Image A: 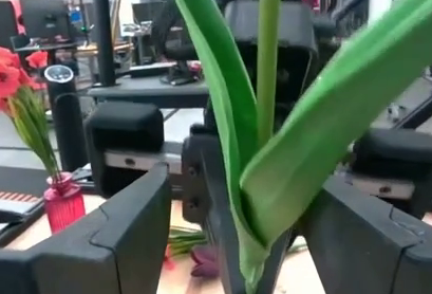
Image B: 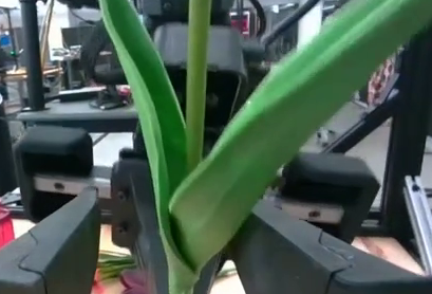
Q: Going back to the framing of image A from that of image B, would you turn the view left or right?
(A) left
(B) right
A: A
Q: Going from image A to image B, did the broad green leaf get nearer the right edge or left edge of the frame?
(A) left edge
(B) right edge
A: A
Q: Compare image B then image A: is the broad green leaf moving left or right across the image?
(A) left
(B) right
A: B
